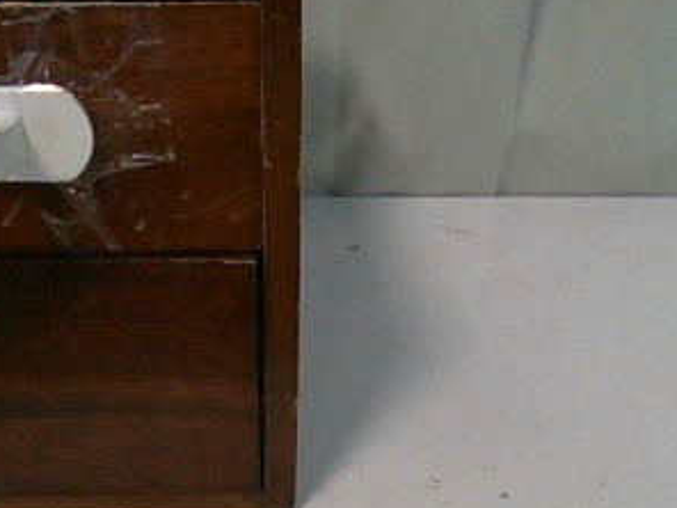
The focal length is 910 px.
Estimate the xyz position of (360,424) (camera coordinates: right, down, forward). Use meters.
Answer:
(0.010, 0.079, 0.420)

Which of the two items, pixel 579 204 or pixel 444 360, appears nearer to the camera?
pixel 444 360

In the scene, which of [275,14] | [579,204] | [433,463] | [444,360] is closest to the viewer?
[275,14]

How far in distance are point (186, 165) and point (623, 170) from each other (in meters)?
0.45

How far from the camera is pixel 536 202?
0.67 metres

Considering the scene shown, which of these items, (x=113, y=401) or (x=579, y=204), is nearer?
(x=113, y=401)

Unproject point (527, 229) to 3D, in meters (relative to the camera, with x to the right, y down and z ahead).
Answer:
(0.125, -0.015, 0.626)

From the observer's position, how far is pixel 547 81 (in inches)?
24.60

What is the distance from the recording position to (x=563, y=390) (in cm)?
45.5

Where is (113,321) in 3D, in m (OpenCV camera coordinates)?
(-0.078, 0.023, 0.309)

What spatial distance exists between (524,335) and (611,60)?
218 mm

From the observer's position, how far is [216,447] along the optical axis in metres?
0.34

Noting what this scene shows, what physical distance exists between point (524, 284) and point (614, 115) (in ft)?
0.52

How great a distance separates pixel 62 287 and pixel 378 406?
0.603 ft

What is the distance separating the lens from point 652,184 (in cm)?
66.8

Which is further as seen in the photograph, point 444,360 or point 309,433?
point 444,360

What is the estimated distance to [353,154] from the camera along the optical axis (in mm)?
642

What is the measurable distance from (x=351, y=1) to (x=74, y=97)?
1.120 ft

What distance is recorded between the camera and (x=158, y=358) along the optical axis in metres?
0.32

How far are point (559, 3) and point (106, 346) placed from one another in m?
0.40

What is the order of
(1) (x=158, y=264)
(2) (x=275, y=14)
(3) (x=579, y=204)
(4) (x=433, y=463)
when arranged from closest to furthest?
(2) (x=275, y=14), (1) (x=158, y=264), (4) (x=433, y=463), (3) (x=579, y=204)

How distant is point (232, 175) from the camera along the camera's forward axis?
29.2cm

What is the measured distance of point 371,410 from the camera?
430mm
